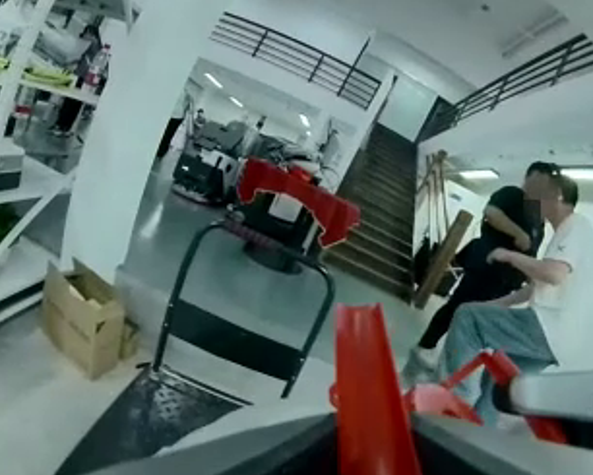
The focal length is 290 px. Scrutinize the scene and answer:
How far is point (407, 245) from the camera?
388.5cm

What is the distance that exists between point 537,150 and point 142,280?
171.19 inches

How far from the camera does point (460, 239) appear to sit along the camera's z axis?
9.595ft

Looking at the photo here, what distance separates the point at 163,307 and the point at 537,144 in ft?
13.644

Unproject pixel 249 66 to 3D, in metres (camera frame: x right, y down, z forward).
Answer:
(-1.234, -3.975, 6.593)

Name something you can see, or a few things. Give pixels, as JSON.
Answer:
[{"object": "red strip", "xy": [373, 443]}]

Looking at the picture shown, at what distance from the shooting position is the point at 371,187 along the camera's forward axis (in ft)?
15.209

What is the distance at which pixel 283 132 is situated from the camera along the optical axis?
8151mm

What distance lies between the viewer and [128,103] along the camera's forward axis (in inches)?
44.80

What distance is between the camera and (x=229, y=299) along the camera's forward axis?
170.0cm

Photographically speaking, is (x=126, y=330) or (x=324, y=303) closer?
(x=324, y=303)

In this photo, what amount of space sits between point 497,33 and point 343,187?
577.7 centimetres

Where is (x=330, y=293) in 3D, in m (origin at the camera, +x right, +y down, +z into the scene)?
(0.109, 0.187, 0.959)

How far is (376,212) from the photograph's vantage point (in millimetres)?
4201

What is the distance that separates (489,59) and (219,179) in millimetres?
6486

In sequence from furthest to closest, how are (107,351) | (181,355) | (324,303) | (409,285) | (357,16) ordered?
(357,16) → (409,285) → (181,355) → (107,351) → (324,303)

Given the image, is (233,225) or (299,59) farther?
(299,59)

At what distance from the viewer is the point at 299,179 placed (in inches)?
81.44
